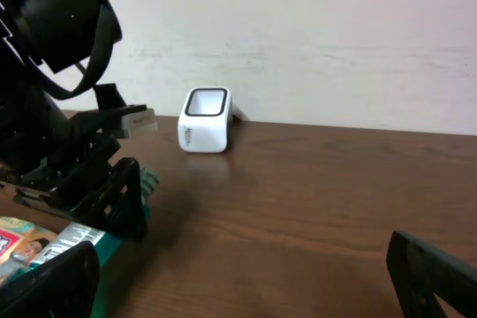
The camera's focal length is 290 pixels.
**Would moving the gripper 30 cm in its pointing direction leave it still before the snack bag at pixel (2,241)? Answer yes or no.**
no

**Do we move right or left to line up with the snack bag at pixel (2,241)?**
It's left for the snack bag at pixel (2,241).

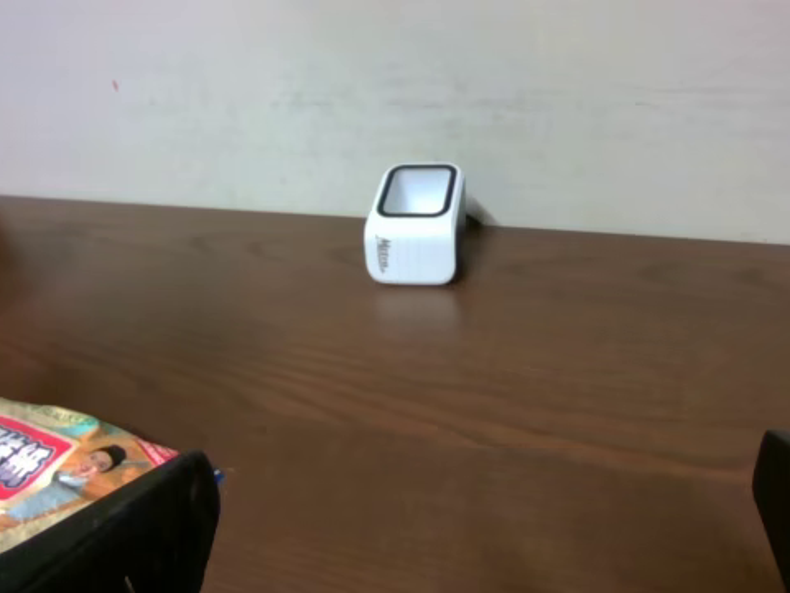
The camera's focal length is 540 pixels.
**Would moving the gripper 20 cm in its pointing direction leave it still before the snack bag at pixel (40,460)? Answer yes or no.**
no

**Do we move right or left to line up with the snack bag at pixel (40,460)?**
It's left for the snack bag at pixel (40,460).

